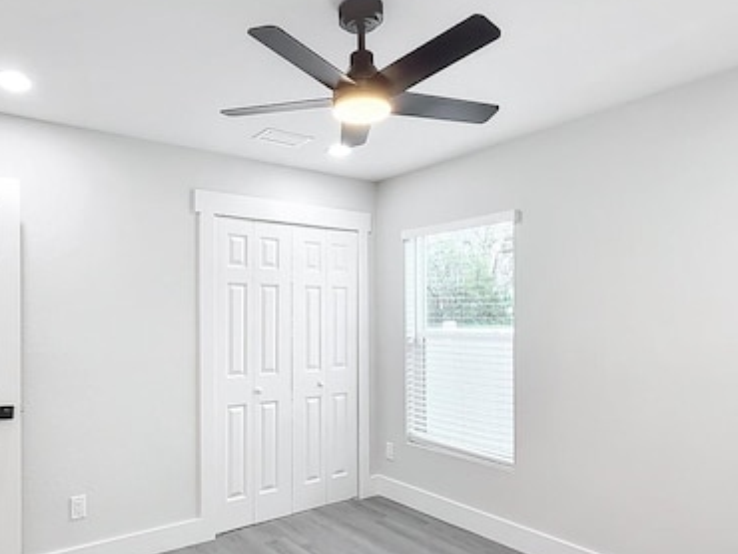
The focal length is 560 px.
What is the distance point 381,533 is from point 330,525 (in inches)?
14.5

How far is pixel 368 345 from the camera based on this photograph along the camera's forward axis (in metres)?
4.53

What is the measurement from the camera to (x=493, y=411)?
3.75 metres

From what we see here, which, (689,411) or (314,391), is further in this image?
(314,391)

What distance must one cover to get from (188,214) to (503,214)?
6.55 feet

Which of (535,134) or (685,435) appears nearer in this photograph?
(685,435)

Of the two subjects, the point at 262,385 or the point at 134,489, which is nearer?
the point at 134,489

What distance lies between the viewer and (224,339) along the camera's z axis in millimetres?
3636

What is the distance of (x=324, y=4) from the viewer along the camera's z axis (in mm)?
2080

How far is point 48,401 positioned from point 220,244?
1.42 metres

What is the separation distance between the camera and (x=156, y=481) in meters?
3.24

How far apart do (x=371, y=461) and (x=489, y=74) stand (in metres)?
3.03

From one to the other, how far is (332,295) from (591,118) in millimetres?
2055

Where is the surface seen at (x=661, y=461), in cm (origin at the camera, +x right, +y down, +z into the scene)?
(143, 93, 292)

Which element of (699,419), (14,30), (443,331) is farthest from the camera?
(443,331)

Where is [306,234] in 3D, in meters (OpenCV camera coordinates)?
(-0.49, -0.30, 4.17)

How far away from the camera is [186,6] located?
6.73ft

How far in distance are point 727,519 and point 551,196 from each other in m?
1.85

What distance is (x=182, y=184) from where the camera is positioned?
3.51 m

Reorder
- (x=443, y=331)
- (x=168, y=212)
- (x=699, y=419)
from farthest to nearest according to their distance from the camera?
1. (x=443, y=331)
2. (x=168, y=212)
3. (x=699, y=419)

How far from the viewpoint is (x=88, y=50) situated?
230 centimetres

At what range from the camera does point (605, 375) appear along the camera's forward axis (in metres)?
3.18

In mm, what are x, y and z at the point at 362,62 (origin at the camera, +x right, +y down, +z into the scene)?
(-39, -733, 2025)
